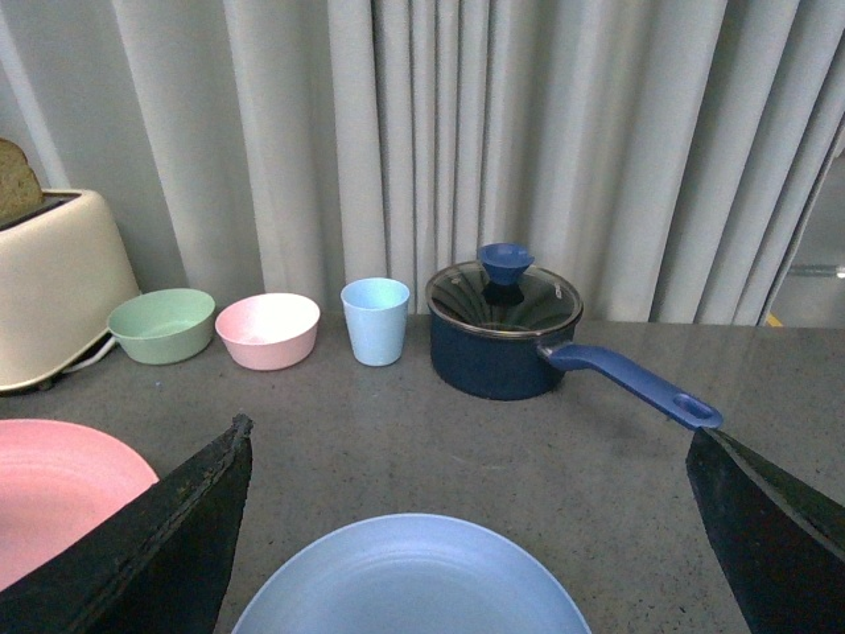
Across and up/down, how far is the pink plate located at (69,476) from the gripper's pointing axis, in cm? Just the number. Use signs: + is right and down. [-29.0, 24.3]
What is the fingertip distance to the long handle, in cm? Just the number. 35.5
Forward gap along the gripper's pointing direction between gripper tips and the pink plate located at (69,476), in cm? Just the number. 22.1
